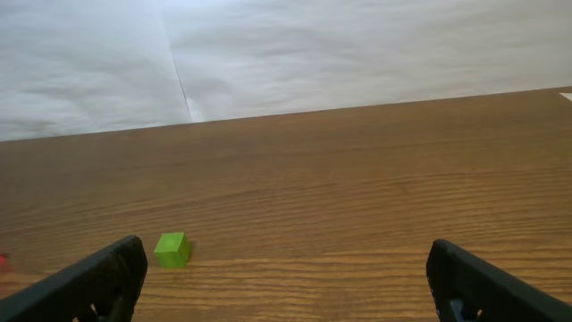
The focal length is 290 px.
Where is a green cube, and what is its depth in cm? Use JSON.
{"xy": [173, 249], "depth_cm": 31.5}
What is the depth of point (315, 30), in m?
0.554
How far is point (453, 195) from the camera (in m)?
0.366
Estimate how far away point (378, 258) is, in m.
0.299
